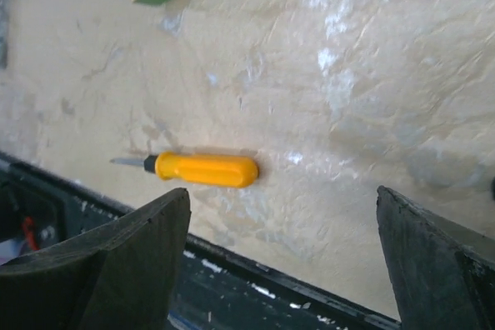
the yellow handle sideways correction (cm; use signs: + is left): 3.3
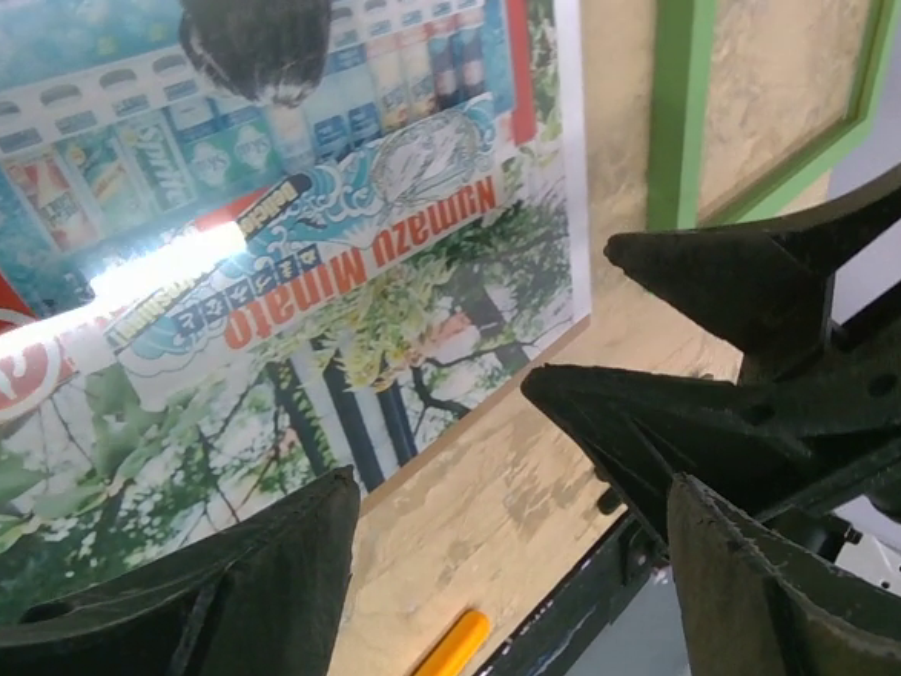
the yellow handle sideways correction (cm; count left as positive): 4.8
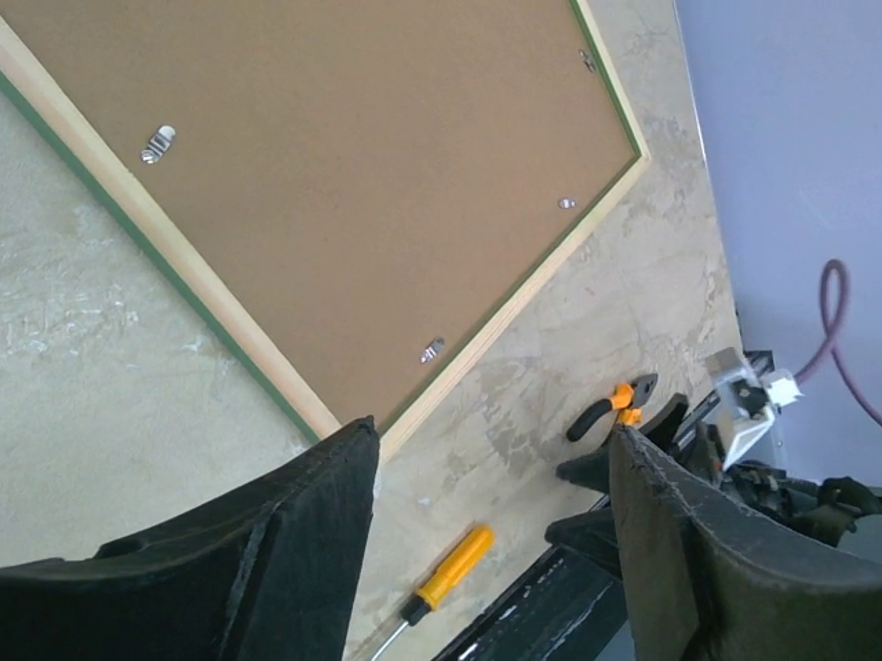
the small metal clip at pixel (161, 141) sideways correction (cm; positive means left): 18.1
